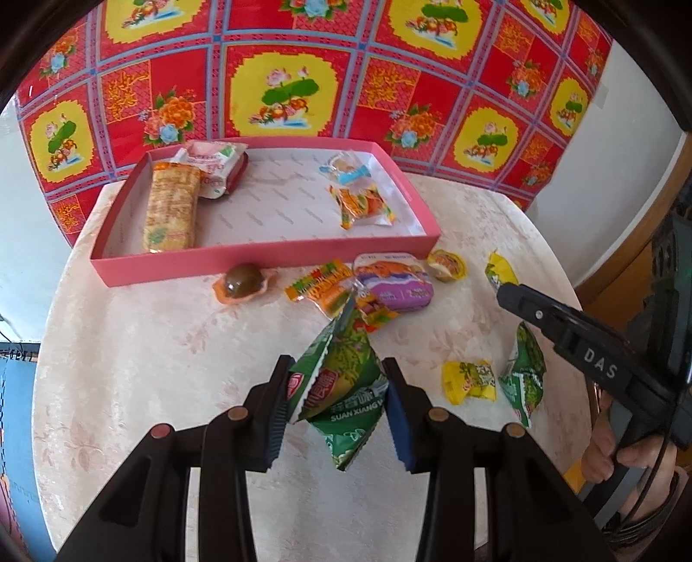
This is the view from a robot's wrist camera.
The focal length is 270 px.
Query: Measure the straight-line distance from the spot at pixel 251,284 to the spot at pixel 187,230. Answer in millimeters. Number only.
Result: 67
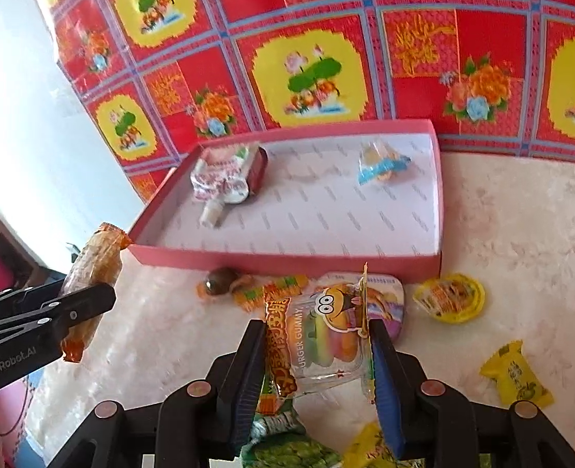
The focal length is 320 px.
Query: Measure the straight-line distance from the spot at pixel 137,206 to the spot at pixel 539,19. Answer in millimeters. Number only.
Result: 651
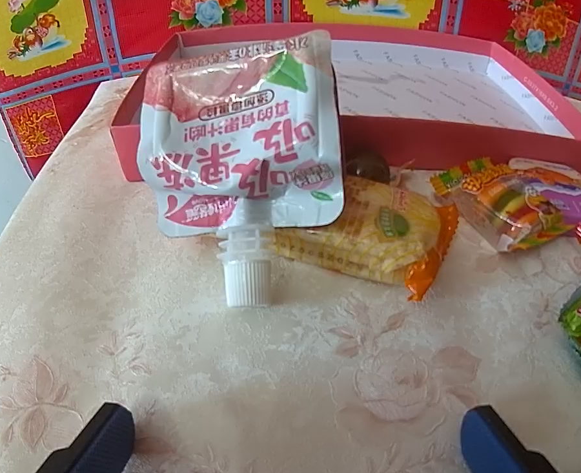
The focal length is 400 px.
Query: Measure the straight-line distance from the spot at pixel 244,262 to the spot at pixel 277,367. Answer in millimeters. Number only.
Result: 35
